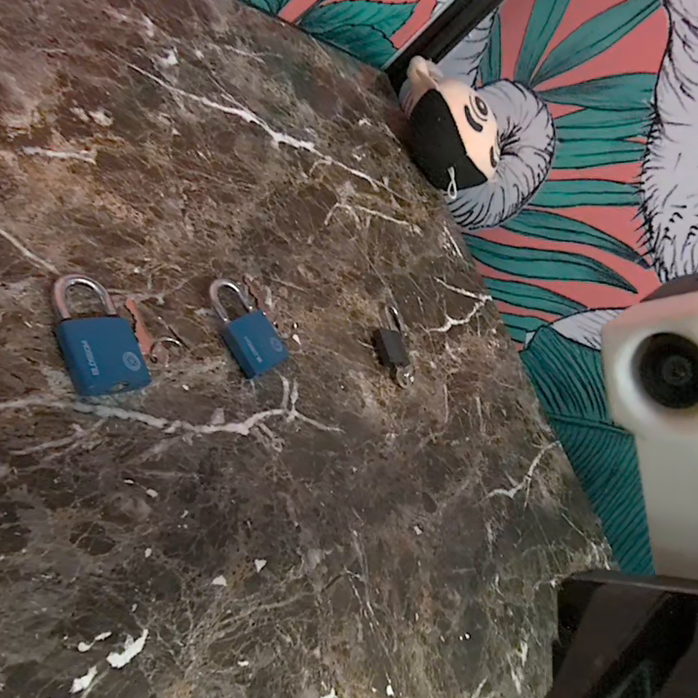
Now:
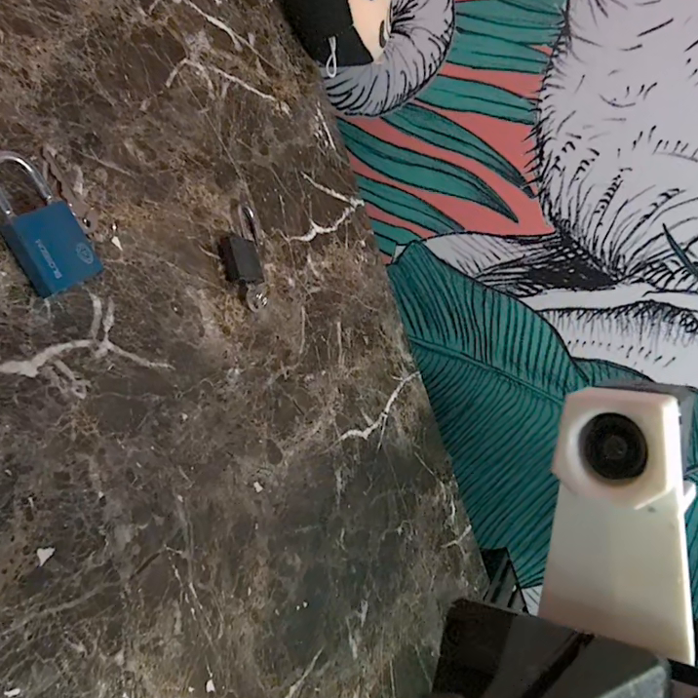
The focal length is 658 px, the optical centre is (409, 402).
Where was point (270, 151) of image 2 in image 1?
[407, 263]
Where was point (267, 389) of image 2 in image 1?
[419, 450]
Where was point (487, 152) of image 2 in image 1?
[600, 236]
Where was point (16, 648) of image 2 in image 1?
[244, 631]
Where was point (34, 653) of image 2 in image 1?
[256, 637]
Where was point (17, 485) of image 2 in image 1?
[239, 511]
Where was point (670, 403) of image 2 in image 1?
moved
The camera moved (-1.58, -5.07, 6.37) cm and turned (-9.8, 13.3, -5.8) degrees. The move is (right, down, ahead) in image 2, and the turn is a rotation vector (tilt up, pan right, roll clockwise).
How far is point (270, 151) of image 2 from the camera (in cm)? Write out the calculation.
In image 1: (407, 263)
Lens distortion: small, but non-square pixels can throw off triangulation
Estimated depth: about 53.8 cm
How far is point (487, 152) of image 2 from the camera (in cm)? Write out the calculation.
In image 1: (600, 236)
Lens distortion: small, but non-square pixels can throw off triangulation
Estimated depth: about 70.5 cm
